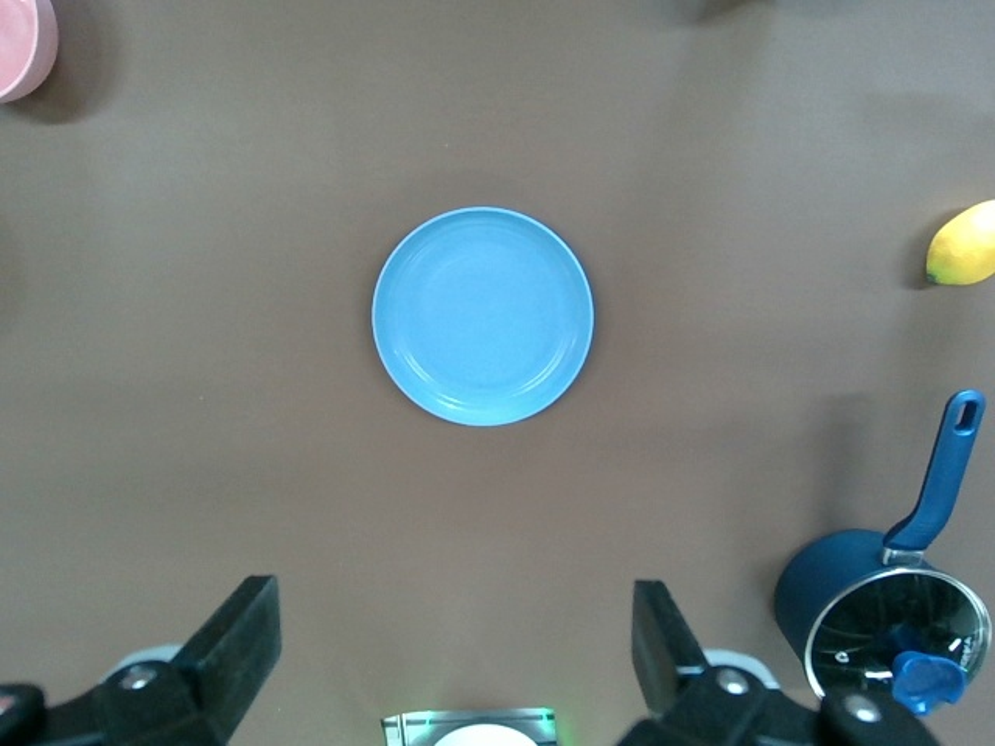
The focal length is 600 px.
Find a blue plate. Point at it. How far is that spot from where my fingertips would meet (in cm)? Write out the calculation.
Where the fingertips would meet: pixel (461, 594), depth ≈ 16.4 cm
Blue plate: pixel (482, 299), depth ≈ 55.5 cm
Ahead = object depth - fingertip depth = 55.5 - 16.4 = 39.1 cm
Right of the fingertips ≈ -0.6 cm
Down from the fingertips ≈ -13.0 cm
Total distance = √(ahead² + right² + down²) = √(39.1² + (-0.6)² + (-13.0)²) = 41.2 cm
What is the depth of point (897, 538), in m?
0.545
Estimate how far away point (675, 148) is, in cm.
52.6
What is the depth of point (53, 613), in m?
0.646
